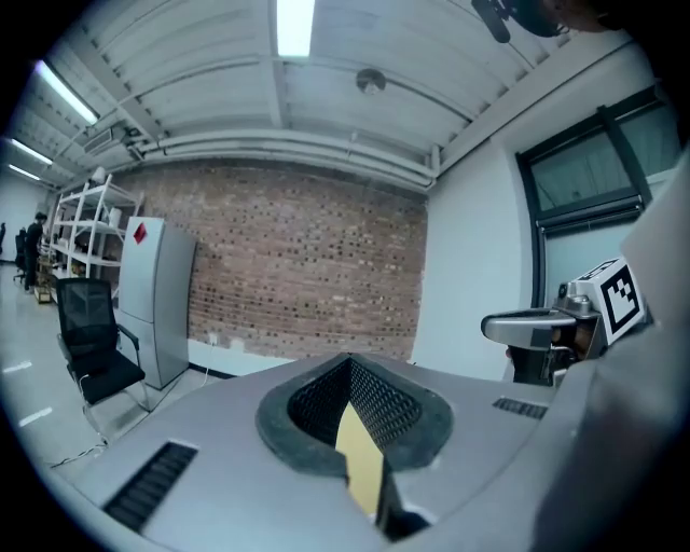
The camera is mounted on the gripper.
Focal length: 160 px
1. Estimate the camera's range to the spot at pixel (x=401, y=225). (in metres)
1.79 metres
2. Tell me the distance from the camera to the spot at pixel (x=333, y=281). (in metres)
1.63 metres
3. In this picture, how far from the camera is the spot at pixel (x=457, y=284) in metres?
1.33 metres
